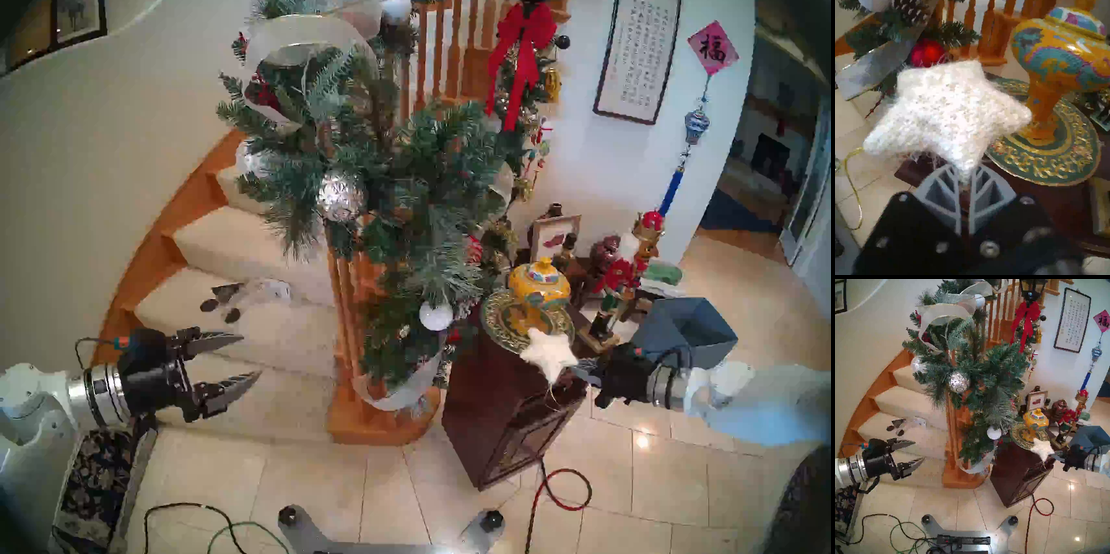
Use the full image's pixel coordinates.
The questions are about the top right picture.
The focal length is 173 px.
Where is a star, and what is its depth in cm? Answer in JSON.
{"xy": [949, 111], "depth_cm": 11.2}
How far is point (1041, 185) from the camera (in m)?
0.22
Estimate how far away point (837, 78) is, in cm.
35.1
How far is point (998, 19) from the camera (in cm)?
75.6
